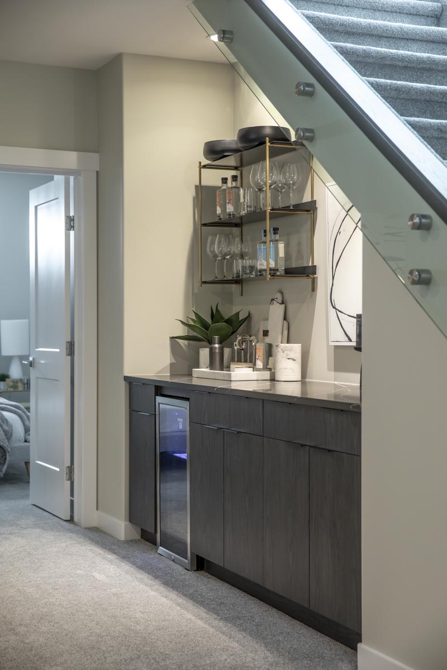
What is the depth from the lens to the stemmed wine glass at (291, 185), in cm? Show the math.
Edge pixels: (283, 164), (291, 208)
Actual size parallel to the image plane ≈ 23.0 cm
Apparent size = √((291 − 283)² + (208 − 164)²) = 45 px
Focal length ≈ 790 px
Distance = focal length × actual size ÷ apparent size = 790 × 23.0 ÷ 45 = 403.8 cm
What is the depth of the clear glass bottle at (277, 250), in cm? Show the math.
Edge pixels: (277, 227), (277, 273)
Actual size parallel to the image plane ≈ 23.4 cm
Apparent size = 273 − 227 = 46 px
Distance = focal length × actual size ÷ apparent size = 790 × 23.4 ÷ 46 = 401.9 cm
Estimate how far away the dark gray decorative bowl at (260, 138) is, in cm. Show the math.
Edge pixels: (236, 140), (290, 131)
Actual size parallel to the image plane ≈ 27.6 cm
Apparent size = √((290 − 236)² + (140 − 131)²) = 55 px
Distance = focal length × actual size ÷ apparent size = 790 × 27.6 ÷ 55 = 396.4 cm
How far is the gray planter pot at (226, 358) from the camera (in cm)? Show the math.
Edge pixels: (198, 358), (231, 358)
Actual size parallel to the image plane ≈ 18.4 cm
Apparent size = 231 − 198 = 33 px
Distance = focal length × actual size ÷ apparent size = 790 × 18.4 ÷ 33 = 440.5 cm
